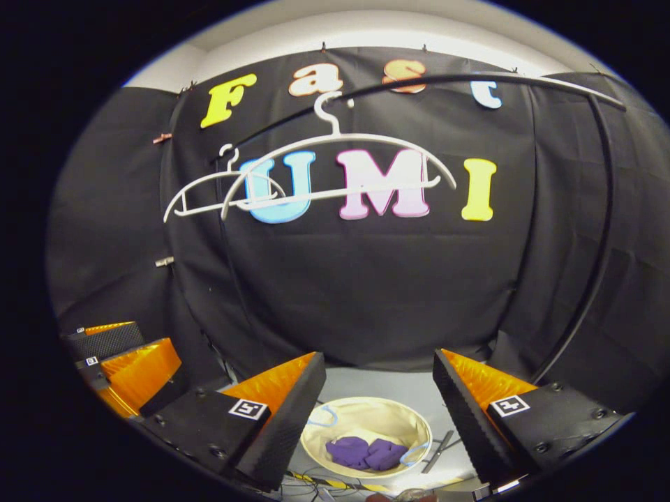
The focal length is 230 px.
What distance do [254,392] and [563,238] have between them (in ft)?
3.65

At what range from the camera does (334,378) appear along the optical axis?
109.7 centimetres

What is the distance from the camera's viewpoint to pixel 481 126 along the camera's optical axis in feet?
2.12

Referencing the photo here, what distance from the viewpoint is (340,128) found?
721 mm

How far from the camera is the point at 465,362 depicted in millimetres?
103

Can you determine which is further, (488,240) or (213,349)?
(213,349)

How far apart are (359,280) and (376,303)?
0.15 m

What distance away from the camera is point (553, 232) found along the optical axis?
2.003 ft

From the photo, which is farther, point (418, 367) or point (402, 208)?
point (418, 367)

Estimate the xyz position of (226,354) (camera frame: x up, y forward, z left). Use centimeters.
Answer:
(-69.0, 110.9, 69.8)

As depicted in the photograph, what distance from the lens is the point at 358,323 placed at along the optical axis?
96.0 cm

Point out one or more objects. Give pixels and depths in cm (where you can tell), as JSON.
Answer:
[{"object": "hamper", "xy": [368, 411]}, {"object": "pale grey floor", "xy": [381, 384], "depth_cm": 103.8}, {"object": "smaller", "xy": [208, 192], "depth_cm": 84.7}, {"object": "larger hanger", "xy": [347, 163]}]

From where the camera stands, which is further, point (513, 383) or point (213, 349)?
point (213, 349)

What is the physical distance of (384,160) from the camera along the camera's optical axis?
2.381 feet

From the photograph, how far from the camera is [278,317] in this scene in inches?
38.75

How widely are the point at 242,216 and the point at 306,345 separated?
0.77 meters

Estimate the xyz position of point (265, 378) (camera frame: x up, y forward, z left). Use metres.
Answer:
(-0.084, 0.108, 0.046)

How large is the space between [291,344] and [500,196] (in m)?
1.28
